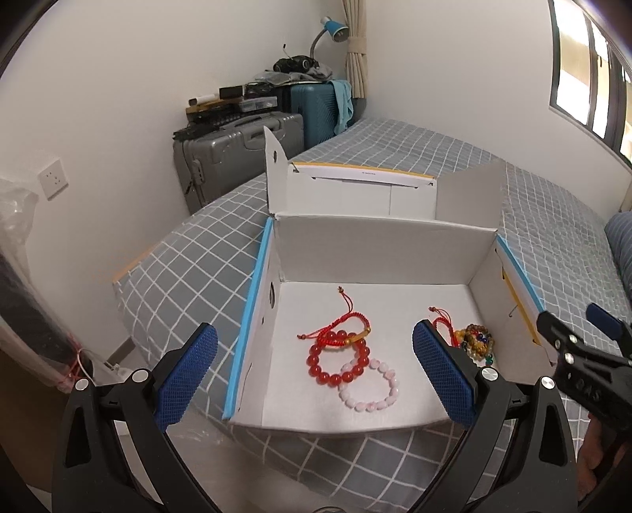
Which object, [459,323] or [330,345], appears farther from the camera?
[459,323]

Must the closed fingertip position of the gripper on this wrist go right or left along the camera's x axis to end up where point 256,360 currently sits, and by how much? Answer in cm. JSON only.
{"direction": "left", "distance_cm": 5.3}

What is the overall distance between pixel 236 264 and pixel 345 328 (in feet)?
0.651

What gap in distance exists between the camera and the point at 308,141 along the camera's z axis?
0.907m

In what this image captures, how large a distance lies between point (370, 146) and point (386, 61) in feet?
1.835

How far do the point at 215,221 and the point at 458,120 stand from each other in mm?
1160

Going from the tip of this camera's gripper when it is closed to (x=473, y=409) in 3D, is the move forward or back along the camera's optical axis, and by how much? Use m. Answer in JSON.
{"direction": "back", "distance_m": 0.076}

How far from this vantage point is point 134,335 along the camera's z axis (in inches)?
12.27

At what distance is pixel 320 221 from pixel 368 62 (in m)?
1.196

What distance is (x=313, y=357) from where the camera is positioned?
266mm

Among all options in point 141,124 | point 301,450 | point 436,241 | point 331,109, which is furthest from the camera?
point 331,109

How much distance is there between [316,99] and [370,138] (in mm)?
284

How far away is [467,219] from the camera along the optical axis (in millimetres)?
374

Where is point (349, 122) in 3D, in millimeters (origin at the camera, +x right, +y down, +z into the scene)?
(183, -711, 1112)

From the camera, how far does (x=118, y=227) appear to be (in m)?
0.617

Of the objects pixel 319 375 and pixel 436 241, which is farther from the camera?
pixel 436 241

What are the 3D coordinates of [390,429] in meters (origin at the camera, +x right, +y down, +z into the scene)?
(0.081, 0.181, 0.203)

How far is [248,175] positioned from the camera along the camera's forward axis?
0.703 meters

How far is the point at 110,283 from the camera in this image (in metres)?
0.643

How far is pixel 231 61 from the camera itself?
2.180ft

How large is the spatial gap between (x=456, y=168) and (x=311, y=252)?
0.799 meters

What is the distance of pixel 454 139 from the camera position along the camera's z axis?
0.917 metres

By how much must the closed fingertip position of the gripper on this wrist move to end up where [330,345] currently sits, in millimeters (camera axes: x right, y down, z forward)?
(20, 66, 144)

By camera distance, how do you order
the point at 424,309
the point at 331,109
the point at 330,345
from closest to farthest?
the point at 330,345
the point at 424,309
the point at 331,109

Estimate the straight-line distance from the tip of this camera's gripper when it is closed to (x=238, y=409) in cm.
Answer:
8.9

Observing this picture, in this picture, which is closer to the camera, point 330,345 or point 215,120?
point 330,345

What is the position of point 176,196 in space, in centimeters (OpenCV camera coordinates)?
(-50.8, -23.4, 77.6)
